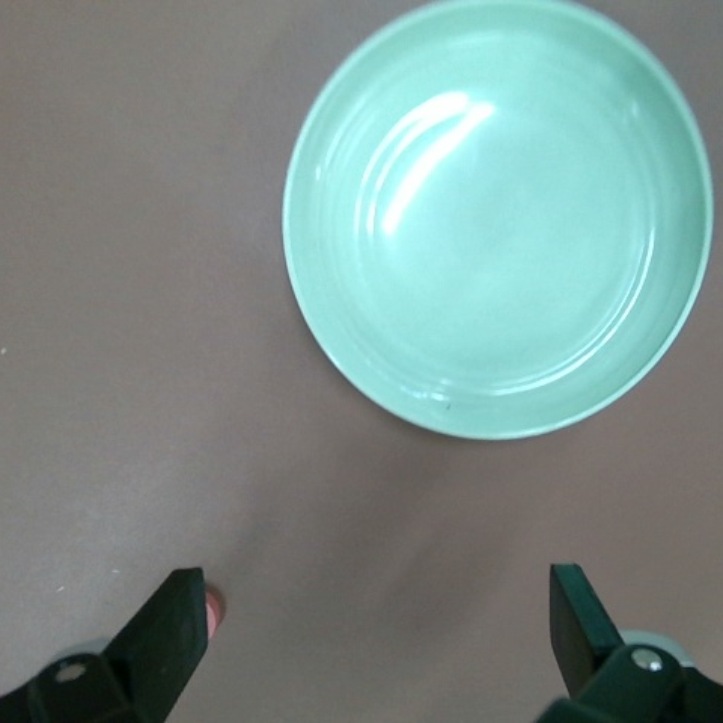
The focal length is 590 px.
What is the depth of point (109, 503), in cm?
30.2
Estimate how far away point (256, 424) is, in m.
0.30
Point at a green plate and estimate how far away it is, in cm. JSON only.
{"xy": [497, 211], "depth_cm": 28.6}
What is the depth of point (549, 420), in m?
0.28
